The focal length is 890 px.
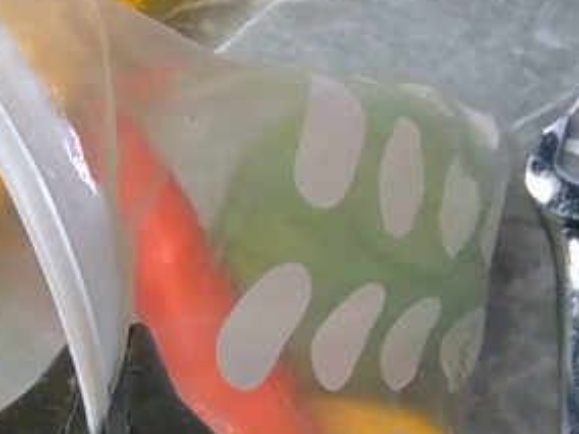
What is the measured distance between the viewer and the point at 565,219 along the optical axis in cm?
33.7

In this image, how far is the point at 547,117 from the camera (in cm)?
35.0

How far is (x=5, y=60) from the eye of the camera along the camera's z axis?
12.8cm

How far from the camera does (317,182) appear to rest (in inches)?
9.45

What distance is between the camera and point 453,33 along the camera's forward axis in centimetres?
36.4

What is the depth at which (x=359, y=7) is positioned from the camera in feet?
1.233
